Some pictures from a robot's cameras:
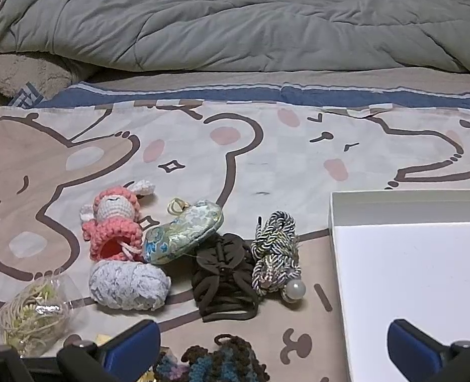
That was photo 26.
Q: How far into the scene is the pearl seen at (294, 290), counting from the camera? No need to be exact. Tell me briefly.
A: I'd estimate 33 cm.
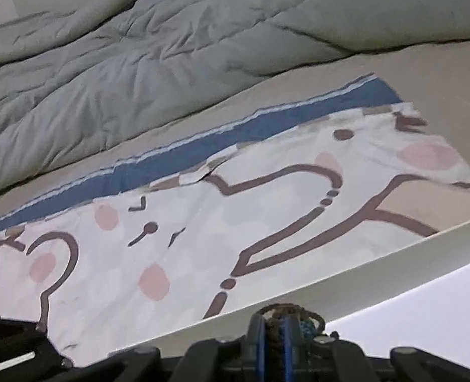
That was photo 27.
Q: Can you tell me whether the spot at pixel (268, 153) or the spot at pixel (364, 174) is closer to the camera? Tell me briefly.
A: It's the spot at pixel (364, 174).
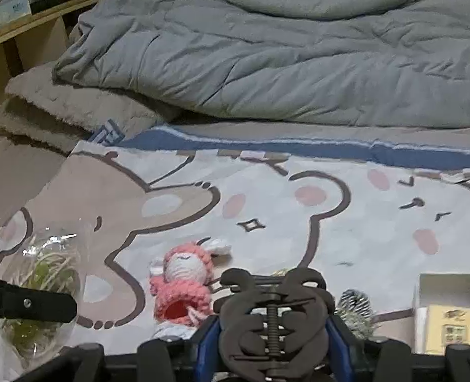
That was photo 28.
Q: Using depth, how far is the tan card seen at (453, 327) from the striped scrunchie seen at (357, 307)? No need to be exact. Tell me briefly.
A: About 9 cm apart.
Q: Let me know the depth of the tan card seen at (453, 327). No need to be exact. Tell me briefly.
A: About 28 cm.
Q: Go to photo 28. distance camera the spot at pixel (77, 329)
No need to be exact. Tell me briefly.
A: 38 cm or so.
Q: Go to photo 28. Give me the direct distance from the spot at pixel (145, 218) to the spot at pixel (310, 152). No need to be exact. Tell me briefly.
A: Somewhere around 28 cm.
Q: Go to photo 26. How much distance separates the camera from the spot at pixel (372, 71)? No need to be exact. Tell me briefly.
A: Estimated at 71 cm.
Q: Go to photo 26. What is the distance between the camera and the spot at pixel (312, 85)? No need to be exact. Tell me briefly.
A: Roughly 67 cm from the viewpoint.
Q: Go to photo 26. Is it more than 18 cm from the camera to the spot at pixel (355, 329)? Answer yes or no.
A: Yes.
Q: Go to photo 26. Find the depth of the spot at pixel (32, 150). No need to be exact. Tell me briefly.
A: The spot at pixel (32, 150) sits about 57 cm away.
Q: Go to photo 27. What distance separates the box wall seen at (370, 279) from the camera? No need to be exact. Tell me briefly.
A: It's 24 cm away.
